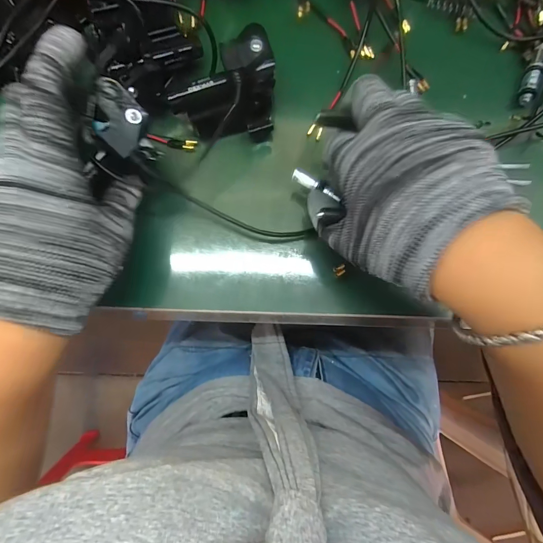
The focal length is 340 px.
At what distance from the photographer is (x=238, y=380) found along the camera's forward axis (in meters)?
0.325

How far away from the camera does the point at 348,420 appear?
0.951 feet

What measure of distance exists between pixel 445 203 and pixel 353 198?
0.046 m

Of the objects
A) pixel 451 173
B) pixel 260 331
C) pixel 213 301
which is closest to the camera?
pixel 451 173

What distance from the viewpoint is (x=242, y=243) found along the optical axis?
274 millimetres

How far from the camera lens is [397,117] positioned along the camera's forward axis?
19.0 cm

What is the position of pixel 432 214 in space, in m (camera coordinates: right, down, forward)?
(0.079, -0.027, 0.170)

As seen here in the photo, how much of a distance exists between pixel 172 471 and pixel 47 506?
54 mm

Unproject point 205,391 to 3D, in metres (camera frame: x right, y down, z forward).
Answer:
(-0.064, 0.116, 0.319)

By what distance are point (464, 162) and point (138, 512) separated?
0.227m

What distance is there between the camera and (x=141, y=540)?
0.449ft

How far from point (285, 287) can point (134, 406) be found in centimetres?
26.6

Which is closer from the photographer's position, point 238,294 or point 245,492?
point 245,492

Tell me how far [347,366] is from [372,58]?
0.311 m

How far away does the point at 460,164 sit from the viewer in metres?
0.176

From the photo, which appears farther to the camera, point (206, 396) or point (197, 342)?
point (197, 342)

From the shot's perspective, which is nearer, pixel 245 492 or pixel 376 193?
pixel 245 492

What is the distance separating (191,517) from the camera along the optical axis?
14.7 centimetres

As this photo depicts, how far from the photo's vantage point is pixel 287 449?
7.26 inches

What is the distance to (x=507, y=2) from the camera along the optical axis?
30.0 cm

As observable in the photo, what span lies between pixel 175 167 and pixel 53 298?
0.155 meters

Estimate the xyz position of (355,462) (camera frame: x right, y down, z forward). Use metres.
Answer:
(0.060, 0.138, 0.236)

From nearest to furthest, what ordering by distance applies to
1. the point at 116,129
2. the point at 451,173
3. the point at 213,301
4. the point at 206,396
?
the point at 451,173 → the point at 116,129 → the point at 213,301 → the point at 206,396
